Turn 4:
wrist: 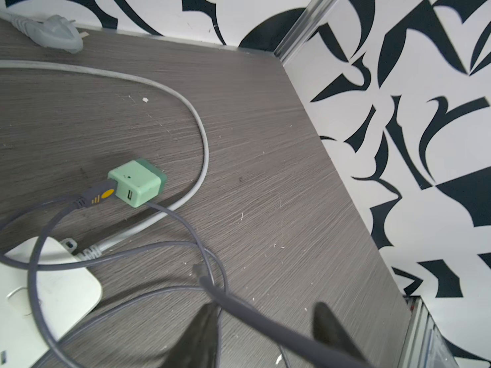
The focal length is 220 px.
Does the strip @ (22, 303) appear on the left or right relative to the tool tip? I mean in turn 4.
left
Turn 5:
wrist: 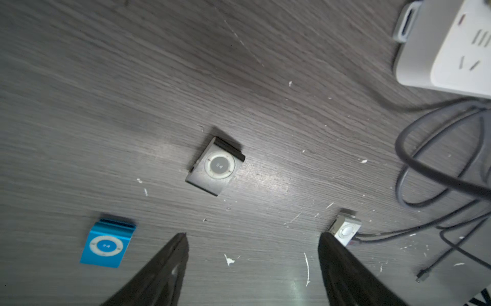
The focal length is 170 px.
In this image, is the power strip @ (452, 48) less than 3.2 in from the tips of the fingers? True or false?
False.
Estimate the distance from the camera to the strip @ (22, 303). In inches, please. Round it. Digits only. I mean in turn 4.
6
